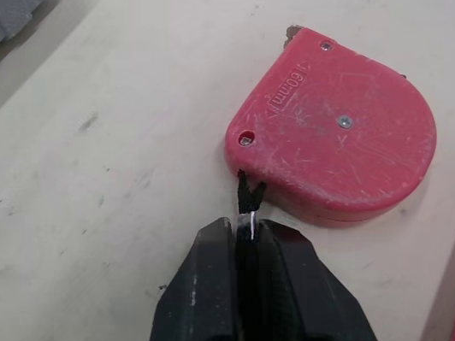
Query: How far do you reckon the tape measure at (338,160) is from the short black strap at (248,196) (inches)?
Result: That's roughly 1.1 inches.
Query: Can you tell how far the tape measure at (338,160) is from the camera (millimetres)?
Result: Looks like 94 millimetres.
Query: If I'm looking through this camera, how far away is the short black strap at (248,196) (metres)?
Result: Roughly 0.099 metres from the viewpoint.
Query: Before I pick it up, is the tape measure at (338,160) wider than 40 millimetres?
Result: Yep.
